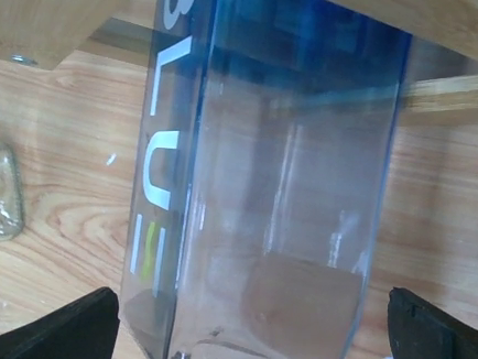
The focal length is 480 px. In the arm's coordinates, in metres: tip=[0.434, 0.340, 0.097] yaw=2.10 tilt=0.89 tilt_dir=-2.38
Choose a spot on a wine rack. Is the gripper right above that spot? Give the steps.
Wine rack: pixel (469, 17)
Going straight down, the gripper lands at: (251, 301)
Gap right in the image ≈ 0.057 m
Gap up in the image ≈ 0.063 m
Image right, in the arm's axes = (cos(yaw), sin(yaw)) = (cos(2.10), sin(2.10)) = (-0.505, 0.863)
Image up, in the arm's axes = (-sin(yaw), cos(yaw)) = (-0.863, -0.505)
Move = gap right · image right + gap up · image up = 0.057 · (-0.505, 0.863) + 0.063 · (-0.863, -0.505) = (-0.083, 0.017) m
Goal = tip + move = (0.434, 0.340) + (-0.083, 0.017) = (0.351, 0.357) m
Length of the move = √((-0.083)² + 0.017²) = 0.085 m
Lined up (within 0.02 m)? 0.085 ≥ 0.02, so no
